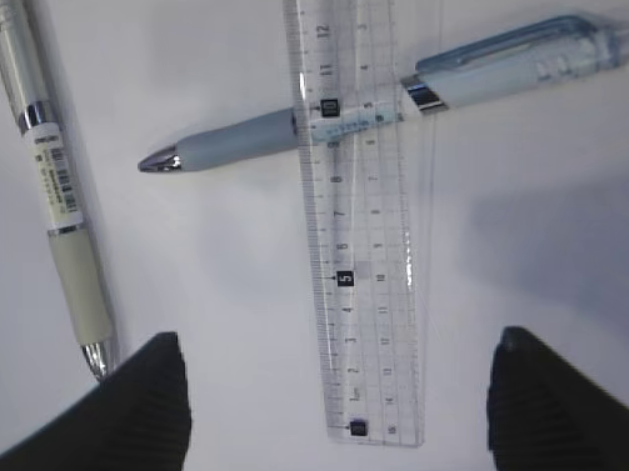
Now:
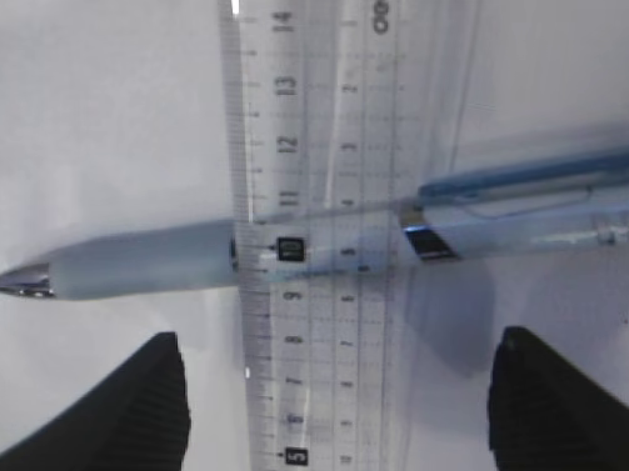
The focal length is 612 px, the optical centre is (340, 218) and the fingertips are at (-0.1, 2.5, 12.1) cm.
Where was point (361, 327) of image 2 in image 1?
[381, 163]
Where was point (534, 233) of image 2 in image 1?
[496, 79]
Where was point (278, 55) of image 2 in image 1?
out of view
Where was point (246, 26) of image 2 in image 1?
out of view
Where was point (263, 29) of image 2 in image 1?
out of view
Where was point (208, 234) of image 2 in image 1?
[278, 116]
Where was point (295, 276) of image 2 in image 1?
[334, 129]
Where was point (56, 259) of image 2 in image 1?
[182, 142]
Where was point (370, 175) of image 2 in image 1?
[377, 46]
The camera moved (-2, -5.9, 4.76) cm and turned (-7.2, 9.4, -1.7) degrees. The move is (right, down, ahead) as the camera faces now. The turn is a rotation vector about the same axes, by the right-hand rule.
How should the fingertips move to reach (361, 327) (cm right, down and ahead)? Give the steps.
Same point in image 1: (381, 163)
Lens distortion: small
Corrected for the turn = (381, 163) rotated by (7.2, -9.4, 1.7) degrees = (283, 84)
Parallax in y = 84 - 327 = -243 px
Pixels from centre = 84 - 218 = -134 px
Depth = (focal length × move down - pixels from centre × move ahead) / parallax = (612 × (-5.9) - (-134) × 4.76) / (-243) = (-3610.8 - (-637.84)) / (-243) = -2972.96 / (-243) = 12.2 cm
Right of the camera = (x - centre x) × depth / focal length = (361 - 340) × 12.2 / 612 = 0.4 cm
Down from the camera = (y - centre y) × depth / focal length = (327 - 218) × 12.2 / 612 = 2.2 cm
Offset = (right, down, depth) - fingertips = (0.4, 2.2, 12.2) - (-0.1, 2.5, 12.1) = (0.5, -0.3, 0.1) cm
Would the fingertips close on that exact spot? yes
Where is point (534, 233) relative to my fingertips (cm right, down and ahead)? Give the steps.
Same point in image 1: (496, 79)
Lens distortion: small
Corrected for the turn = (496, 79) rotated by (7.2, -9.4, 1.7) degrees = (401, 4)
Parallax in y = 4 - 233 = -229 px
Pixels from centre = 4 - 218 = -214 px
Depth = (focal length × move down - pixels from centre × move ahead) / parallax = (612 × (-5.9) - (-214) × 4.76) / (-229) = (-3610.8 - (-1018.64)) / (-229) = -2592.16 / (-229) = 11.3 cm
Right of the camera = (x - centre x) × depth / focal length = (534 - 340) × 11.3 / 612 = 3.6 cm
Down from the camera = (y - centre y) × depth / focal length = (233 - 218) × 11.3 / 612 = 0.3 cm
Offset = (right, down, depth) - fingertips = (3.6, 0.3, 11.3) - (-0.1, 2.5, 12.1) = (3.7, -2.2, -0.8) cm
Would the fingertips close on that exact spot? no
